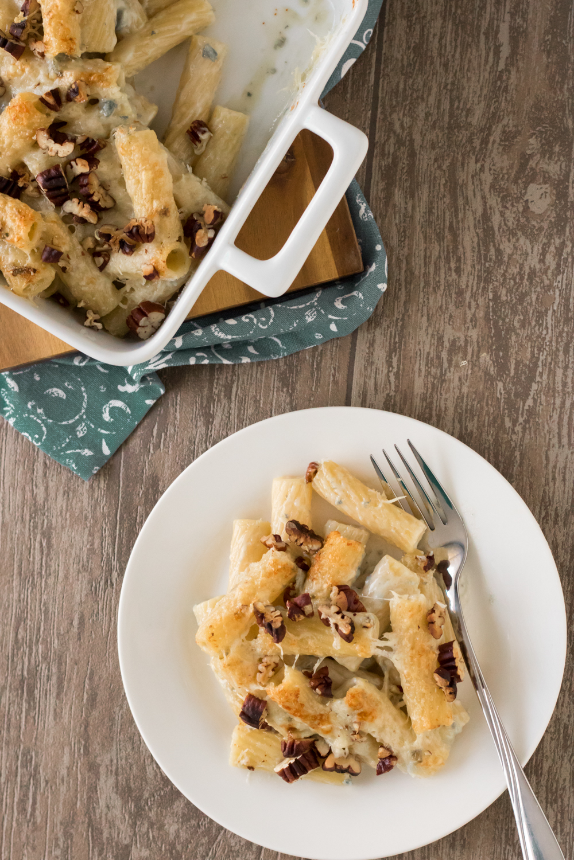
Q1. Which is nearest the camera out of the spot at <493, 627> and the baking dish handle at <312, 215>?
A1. The baking dish handle at <312, 215>.

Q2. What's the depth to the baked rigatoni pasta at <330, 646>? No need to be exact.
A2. 40 cm.

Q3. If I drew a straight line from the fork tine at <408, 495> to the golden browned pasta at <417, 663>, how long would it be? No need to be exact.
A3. 8 cm.

